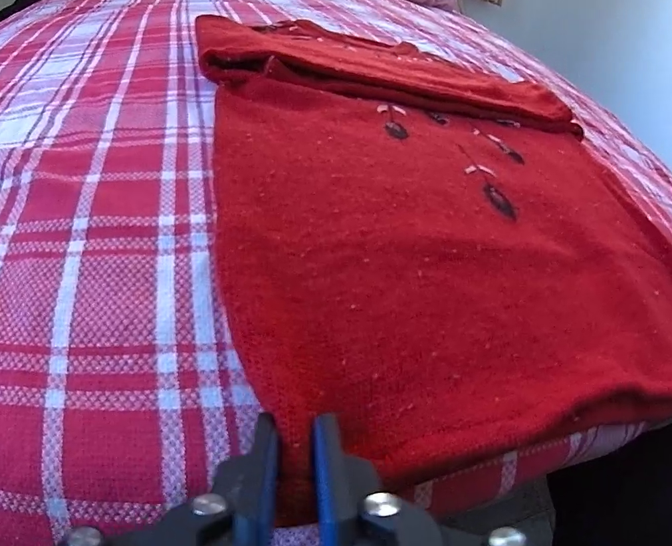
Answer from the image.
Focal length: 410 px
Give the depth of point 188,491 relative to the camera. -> approx. 103 mm
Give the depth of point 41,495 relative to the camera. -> approx. 89 mm
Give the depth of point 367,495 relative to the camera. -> approx. 78 mm
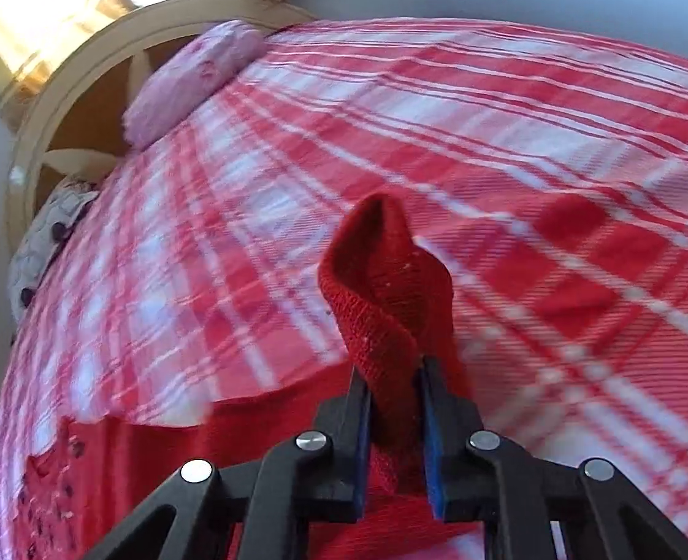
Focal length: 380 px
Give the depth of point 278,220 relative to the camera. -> approx. 333 mm
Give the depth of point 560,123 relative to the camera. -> approx. 222 mm
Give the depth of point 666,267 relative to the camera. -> approx. 126 mm
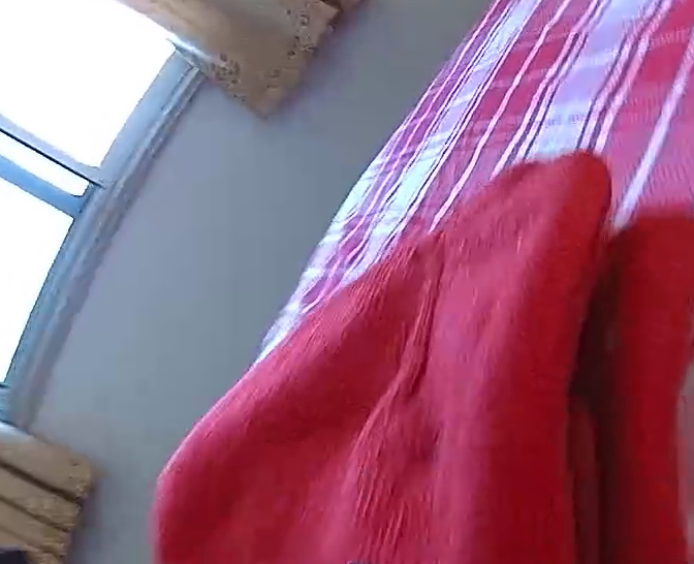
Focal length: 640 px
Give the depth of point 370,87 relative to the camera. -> approx. 1419 mm
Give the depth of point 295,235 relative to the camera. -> approx. 1430 mm
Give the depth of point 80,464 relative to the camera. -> approx. 1279 mm
